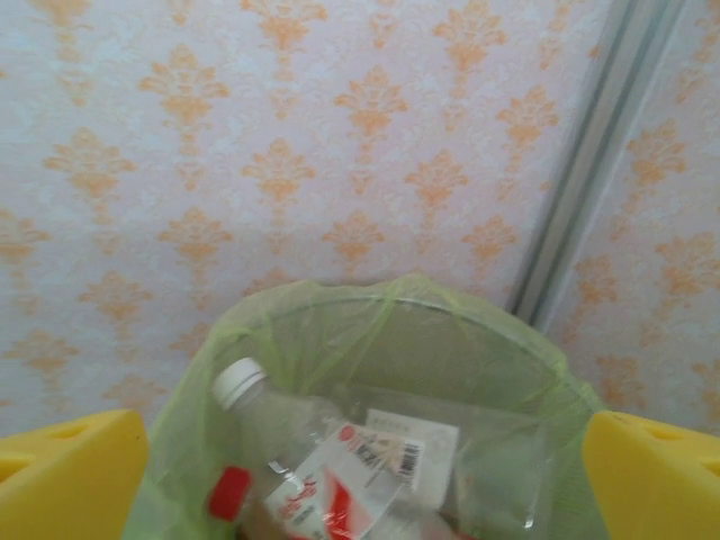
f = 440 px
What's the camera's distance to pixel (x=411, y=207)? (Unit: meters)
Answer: Depth: 0.415 m.
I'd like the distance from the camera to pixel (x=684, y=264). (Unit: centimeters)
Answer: About 33.2 cm.
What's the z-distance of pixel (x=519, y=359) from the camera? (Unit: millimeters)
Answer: I'd say 345 mm.
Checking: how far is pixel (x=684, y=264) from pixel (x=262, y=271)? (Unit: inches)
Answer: It comes to 13.8 in.
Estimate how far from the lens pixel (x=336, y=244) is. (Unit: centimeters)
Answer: I'd say 41.9 cm.
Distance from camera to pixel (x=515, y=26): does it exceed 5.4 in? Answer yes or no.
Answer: yes
